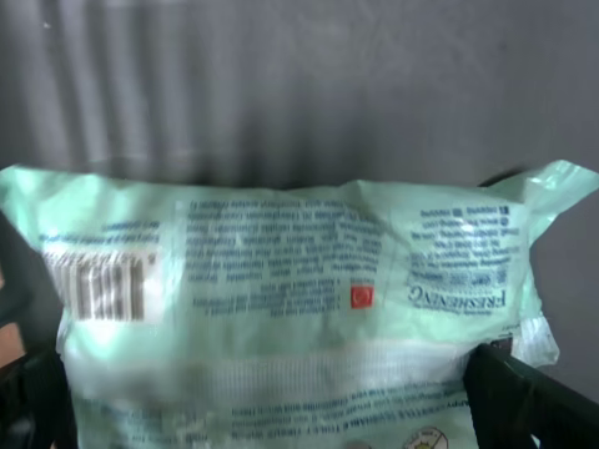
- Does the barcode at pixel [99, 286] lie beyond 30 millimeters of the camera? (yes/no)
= yes
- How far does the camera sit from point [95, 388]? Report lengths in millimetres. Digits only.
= 87
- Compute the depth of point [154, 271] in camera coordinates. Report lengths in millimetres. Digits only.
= 86
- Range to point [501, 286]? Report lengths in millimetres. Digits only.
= 95
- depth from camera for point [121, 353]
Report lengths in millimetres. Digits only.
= 85
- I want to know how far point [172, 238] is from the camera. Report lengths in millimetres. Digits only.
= 86
